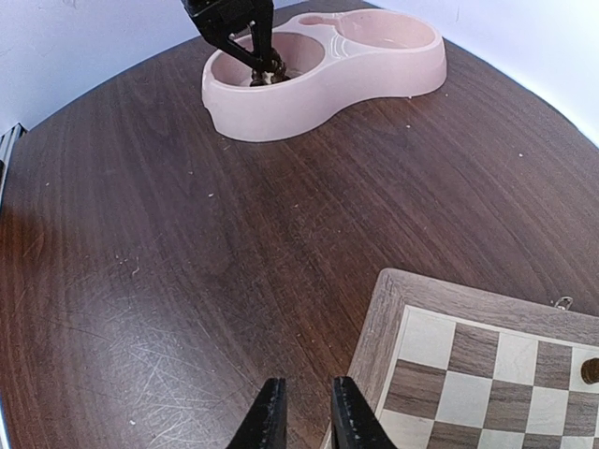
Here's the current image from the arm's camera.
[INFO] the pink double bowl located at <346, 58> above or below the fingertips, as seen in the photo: above
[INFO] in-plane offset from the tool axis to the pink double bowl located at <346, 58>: 39 millimeters to the right, then 121 millimeters up
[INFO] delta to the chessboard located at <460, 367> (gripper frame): 88 millimeters to the right, then 51 millimeters down, then 46 millimeters forward
